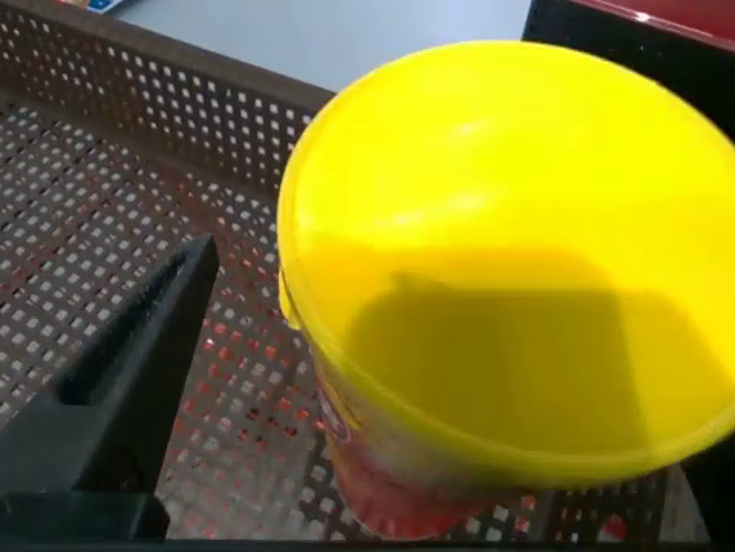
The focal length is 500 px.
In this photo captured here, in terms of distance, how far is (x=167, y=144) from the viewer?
0.334 m

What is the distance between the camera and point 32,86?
0.355m

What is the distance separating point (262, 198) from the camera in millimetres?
327

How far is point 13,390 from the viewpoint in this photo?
272mm

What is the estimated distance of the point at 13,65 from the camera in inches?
13.66
